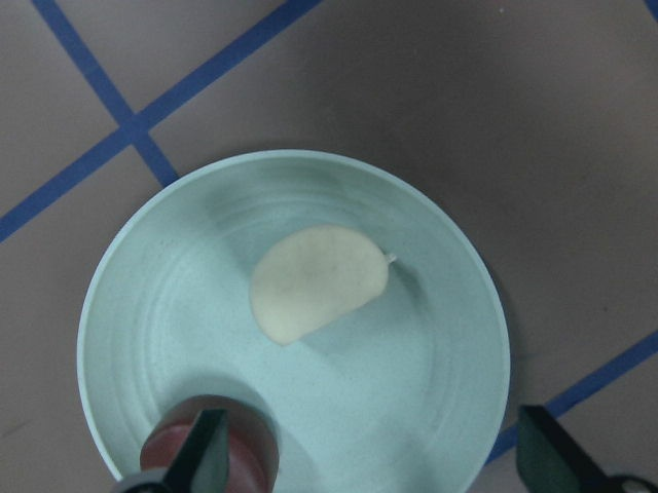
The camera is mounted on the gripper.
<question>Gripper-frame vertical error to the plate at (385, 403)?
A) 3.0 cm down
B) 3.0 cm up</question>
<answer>A) 3.0 cm down</answer>
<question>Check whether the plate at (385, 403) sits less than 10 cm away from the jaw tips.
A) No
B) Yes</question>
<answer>B) Yes</answer>
